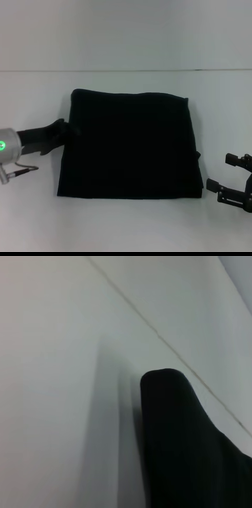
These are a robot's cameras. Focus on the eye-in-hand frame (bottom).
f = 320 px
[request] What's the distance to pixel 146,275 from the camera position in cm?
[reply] ~37.9 cm
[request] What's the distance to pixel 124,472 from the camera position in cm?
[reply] ~20.7 cm
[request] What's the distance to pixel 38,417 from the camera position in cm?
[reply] ~16.6 cm
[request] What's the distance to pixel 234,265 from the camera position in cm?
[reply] ~88.1 cm
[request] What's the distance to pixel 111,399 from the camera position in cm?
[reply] ~22.6 cm
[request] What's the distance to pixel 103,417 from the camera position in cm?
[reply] ~21.1 cm
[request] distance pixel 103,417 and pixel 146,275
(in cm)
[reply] ~22.8 cm
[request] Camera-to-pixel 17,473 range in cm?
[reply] ~14.4 cm
